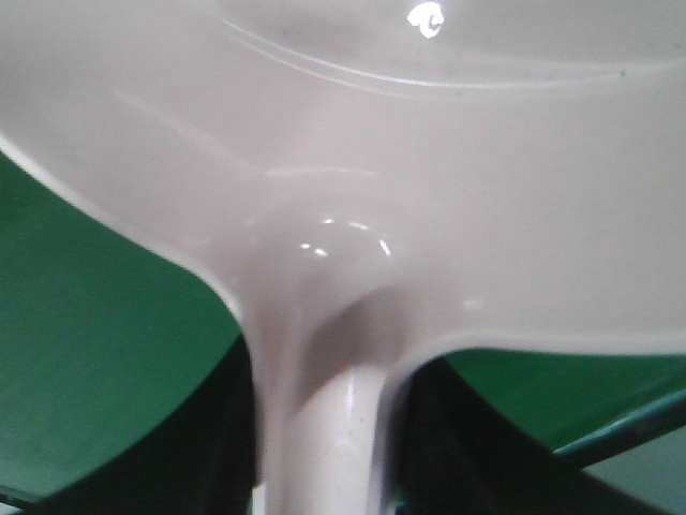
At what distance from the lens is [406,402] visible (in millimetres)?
88

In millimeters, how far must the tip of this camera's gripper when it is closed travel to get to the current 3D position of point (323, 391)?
27

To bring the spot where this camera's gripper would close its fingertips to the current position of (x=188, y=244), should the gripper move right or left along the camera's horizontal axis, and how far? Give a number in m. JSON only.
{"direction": "left", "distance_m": 0.030}

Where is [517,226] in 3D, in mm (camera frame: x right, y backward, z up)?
(41, -114, 2)

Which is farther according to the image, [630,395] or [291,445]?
[630,395]

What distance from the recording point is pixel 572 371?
0.613 ft

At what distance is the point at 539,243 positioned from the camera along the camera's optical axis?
0.11m

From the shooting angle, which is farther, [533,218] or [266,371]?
[266,371]

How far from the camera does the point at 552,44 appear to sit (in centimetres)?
11.3

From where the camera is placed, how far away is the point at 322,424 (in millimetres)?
140

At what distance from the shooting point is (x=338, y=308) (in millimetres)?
105

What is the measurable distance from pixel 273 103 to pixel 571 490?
0.10 meters

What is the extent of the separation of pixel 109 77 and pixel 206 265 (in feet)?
0.16

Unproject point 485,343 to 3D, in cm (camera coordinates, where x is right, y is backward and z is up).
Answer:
(3.2, -10.9, -2.2)

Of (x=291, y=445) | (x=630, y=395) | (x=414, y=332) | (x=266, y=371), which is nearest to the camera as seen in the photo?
(x=291, y=445)

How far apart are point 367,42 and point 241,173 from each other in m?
0.04

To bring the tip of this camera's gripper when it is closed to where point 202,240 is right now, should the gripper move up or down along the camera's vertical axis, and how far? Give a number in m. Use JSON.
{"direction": "up", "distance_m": 0.029}

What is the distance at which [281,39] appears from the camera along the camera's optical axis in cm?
12.8

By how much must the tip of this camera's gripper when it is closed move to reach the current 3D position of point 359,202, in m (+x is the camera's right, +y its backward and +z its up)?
(0.007, -0.003, 0.038)

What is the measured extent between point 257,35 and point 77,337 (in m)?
0.24

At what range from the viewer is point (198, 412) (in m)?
0.08

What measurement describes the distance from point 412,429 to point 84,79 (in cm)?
9.8

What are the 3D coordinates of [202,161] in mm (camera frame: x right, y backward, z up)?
(-29, -124, 17)

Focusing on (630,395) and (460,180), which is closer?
(460,180)

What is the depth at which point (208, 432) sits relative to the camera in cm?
7.6

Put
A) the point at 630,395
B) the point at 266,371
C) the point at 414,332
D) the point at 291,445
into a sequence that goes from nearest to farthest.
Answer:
the point at 291,445 → the point at 414,332 → the point at 266,371 → the point at 630,395
